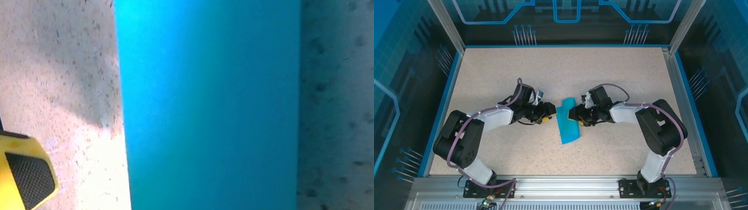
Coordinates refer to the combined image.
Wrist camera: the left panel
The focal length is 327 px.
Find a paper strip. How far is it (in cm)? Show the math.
Pixel: (209, 93)
Opposite edges: (124, 126), (297, 126)
Size in the image = 297 − 124 = 173 px
Physical size ≈ 3.3 cm
Distance = focal length × physical size ÷ size in the image = 327 × 3.3 ÷ 173 = 6.2 cm
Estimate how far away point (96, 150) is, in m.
0.231
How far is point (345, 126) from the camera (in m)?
0.084
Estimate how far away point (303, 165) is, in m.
0.097
